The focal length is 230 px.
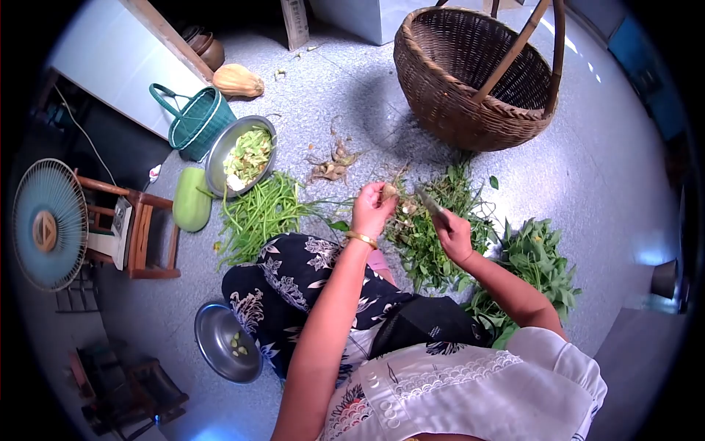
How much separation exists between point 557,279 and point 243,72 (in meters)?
1.391

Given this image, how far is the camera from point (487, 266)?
35.9cm

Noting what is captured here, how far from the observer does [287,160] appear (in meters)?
0.799

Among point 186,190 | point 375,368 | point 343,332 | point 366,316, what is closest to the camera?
point 375,368

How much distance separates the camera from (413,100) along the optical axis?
1.708 ft

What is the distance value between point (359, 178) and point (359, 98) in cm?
33.9

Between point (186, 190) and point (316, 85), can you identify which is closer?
point (186, 190)

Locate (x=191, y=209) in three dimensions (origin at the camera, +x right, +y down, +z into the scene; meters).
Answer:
(-0.616, -0.057, 0.685)

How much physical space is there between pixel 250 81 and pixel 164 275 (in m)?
0.929

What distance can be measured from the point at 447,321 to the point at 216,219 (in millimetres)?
890

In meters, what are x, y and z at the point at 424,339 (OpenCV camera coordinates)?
(0.102, 0.167, 0.287)

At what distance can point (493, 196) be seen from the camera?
682 mm

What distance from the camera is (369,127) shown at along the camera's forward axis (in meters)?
0.770

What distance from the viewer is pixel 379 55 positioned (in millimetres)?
802

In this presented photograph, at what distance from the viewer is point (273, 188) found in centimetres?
73.6

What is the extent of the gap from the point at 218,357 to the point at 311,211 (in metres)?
0.700

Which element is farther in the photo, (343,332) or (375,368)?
(343,332)

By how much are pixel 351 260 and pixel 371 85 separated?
770mm

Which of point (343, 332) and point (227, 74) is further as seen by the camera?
point (227, 74)

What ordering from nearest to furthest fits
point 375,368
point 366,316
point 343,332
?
point 375,368
point 343,332
point 366,316

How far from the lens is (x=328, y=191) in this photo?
0.765 m

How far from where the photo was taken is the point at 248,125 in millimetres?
761

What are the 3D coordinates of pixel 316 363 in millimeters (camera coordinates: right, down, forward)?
(-53, 190, 264)
